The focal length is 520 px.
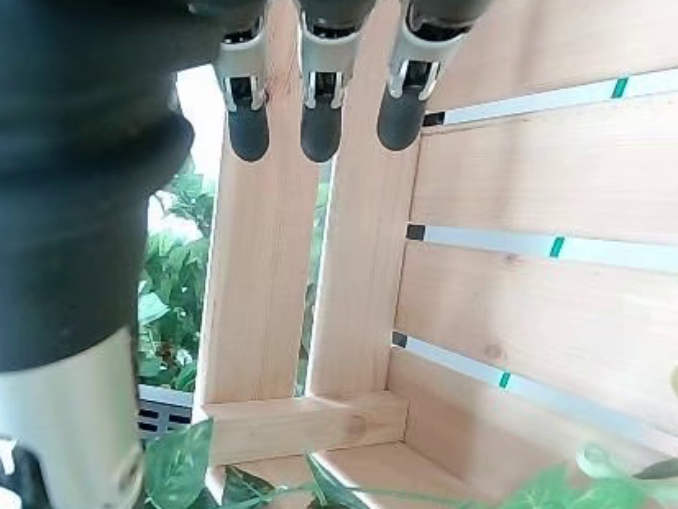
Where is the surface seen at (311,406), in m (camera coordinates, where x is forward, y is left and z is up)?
(0.377, 0.020, -0.112)

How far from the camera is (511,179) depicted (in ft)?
1.148

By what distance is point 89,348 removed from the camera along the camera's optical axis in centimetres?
6.4

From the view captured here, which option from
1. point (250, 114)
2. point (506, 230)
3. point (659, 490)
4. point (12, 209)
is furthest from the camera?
point (506, 230)

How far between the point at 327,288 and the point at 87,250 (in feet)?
1.124

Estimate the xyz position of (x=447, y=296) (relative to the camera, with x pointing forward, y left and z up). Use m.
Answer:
(0.389, -0.076, -0.030)

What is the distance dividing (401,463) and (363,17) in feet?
1.028

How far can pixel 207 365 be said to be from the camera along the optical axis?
1.184 ft

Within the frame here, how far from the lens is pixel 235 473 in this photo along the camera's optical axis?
0.330 m

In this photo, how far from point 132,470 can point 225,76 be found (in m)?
0.120

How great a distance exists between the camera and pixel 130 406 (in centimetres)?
7.6

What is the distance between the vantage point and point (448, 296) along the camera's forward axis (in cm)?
38.7

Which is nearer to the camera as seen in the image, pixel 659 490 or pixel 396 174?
pixel 659 490

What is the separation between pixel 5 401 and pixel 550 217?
12.36 inches

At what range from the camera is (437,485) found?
0.347 m

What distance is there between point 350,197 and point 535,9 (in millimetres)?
158

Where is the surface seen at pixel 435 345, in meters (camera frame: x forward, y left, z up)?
(0.395, -0.069, -0.067)

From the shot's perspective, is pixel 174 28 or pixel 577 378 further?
pixel 577 378

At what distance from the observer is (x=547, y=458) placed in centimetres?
31.8

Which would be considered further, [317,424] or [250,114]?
[317,424]

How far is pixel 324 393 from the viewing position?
1.312 feet

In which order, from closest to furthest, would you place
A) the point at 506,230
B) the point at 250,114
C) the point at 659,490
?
the point at 250,114
the point at 659,490
the point at 506,230

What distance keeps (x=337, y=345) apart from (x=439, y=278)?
3.57 inches
